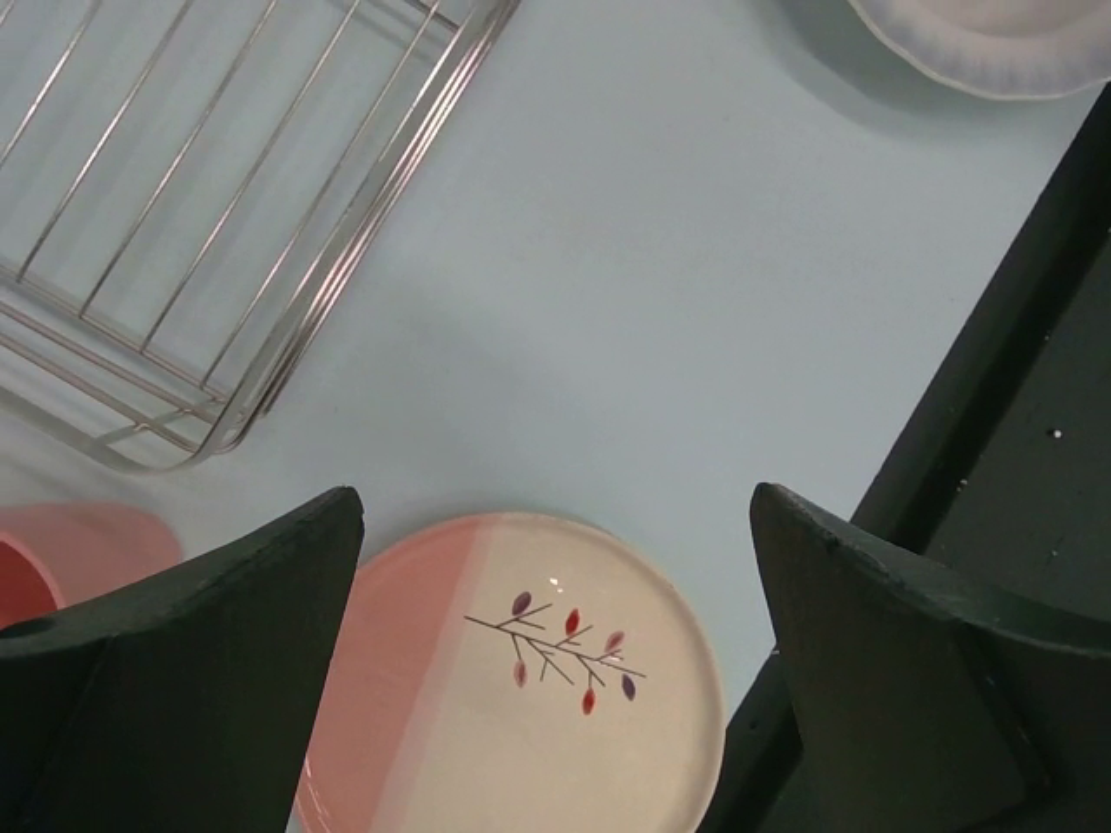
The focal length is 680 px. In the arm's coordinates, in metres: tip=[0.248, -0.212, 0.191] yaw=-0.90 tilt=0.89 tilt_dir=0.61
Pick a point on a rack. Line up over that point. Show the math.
Rack: pixel (210, 157)
Going straight down, the gripper lands at: (532, 462)
Gap right in the image ≈ -0.148 m
Gap up in the image ≈ 0.143 m
Image right, in the arm's axes = (cos(yaw), sin(yaw)) = (cos(-0.90), sin(-0.90)) = (0.622, -0.783)
Image up, in the arm's axes = (-sin(yaw), cos(yaw)) = (0.783, 0.622)
Move = gap right * image right + gap up * image up = -0.148 * (0.622, -0.783) + 0.143 * (0.783, 0.622) = (0.020, 0.205) m
New position = tip + move = (0.248, -0.212) + (0.020, 0.205) = (0.268, -0.007) m
Length of the move = sqrt(0.020^2 + 0.205^2) = 0.206 m
Already lined up (within 0.02 m)? 0.206 >= 0.02, so no
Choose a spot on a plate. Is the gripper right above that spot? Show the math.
Plate: pixel (526, 684)
Going straight down, the gripper lands at: (532, 462)
Gap right in the image ≈ -0.003 m
Gap up in the image ≈ -0.106 m
Image right, in the arm's axes = (cos(yaw), sin(yaw)) = (cos(-0.90), sin(-0.90)) = (0.622, -0.783)
Image up, in the arm's axes = (-sin(yaw), cos(yaw)) = (0.783, 0.622)
Move = gap right * image right + gap up * image up = -0.003 * (0.622, -0.783) + (-0.106) * (0.783, 0.622) = (-0.085, -0.064) m
New position = tip + move = (0.248, -0.212) + (-0.085, -0.064) = (0.163, -0.276) m
Length of the move = sqrt((-0.085)^2 + (-0.064)^2) = 0.106 m
Lined up (within 0.02 m)? 0.106 >= 0.02, so no
